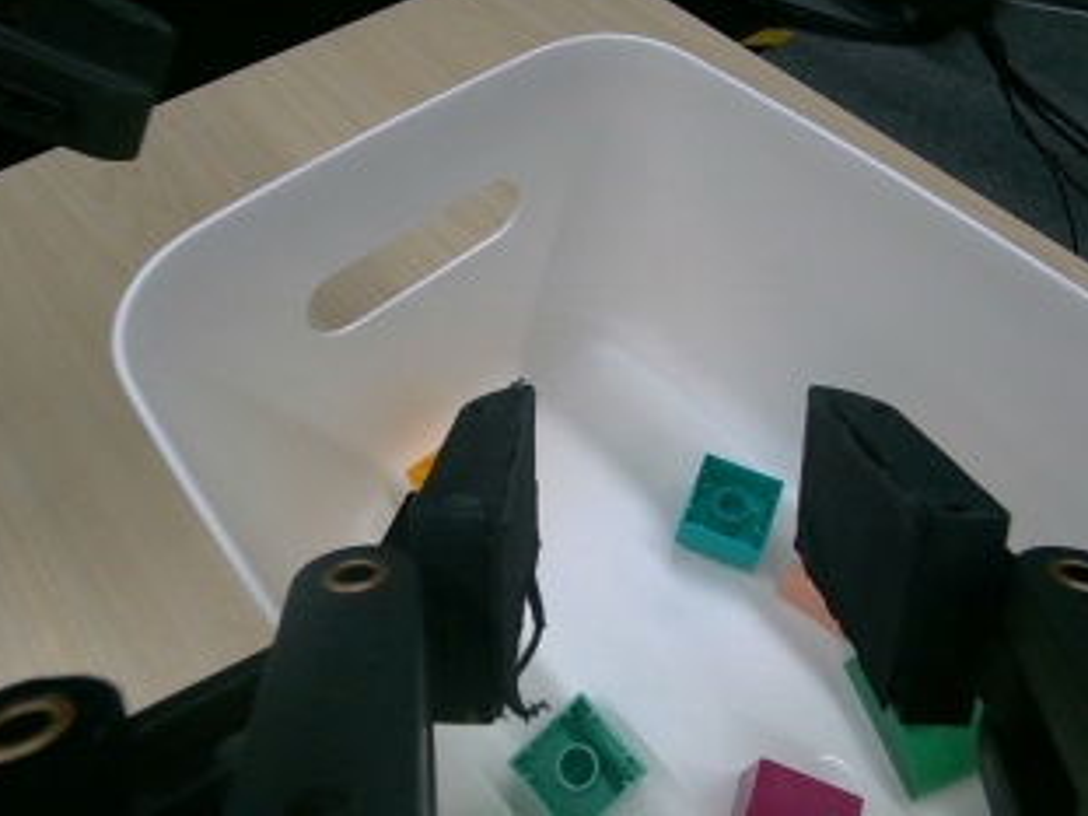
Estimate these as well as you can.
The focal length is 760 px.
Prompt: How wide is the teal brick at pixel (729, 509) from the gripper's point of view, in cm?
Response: About 3.2 cm.

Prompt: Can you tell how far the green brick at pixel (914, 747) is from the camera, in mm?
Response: About 248 mm.

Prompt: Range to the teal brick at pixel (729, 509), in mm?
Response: About 296 mm.

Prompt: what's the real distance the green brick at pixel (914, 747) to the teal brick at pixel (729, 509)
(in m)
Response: About 0.101 m.

